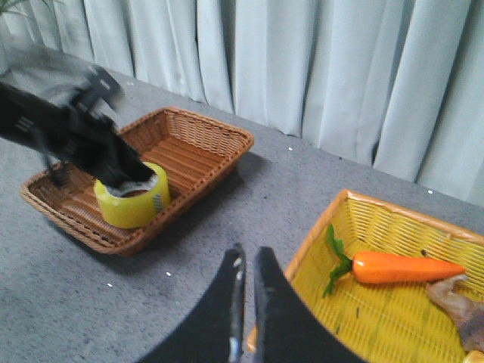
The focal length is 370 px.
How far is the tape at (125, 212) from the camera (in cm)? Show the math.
True size ≈ 10.4 cm
Edges: (101, 210), (167, 185)
Size in the image = √((167 − 101)² + (210 − 185)²) = 71 px
Distance = focal length × true size ÷ size in the image = 370 × 10.4 ÷ 71 = 54.2 cm
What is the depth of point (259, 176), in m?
0.69
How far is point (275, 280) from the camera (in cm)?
9.0
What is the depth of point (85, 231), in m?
0.50
